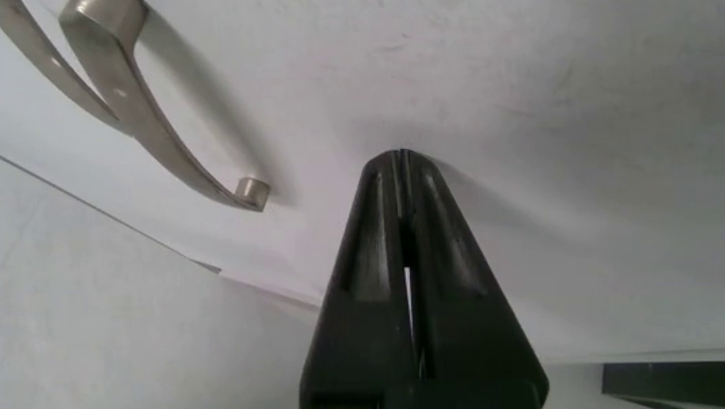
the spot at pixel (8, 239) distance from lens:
34 inches
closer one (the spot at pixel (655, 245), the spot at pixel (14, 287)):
the spot at pixel (655, 245)
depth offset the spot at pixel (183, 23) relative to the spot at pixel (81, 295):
-26 inches
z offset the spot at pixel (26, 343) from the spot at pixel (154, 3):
25 inches
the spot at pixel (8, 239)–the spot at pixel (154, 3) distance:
38 inches
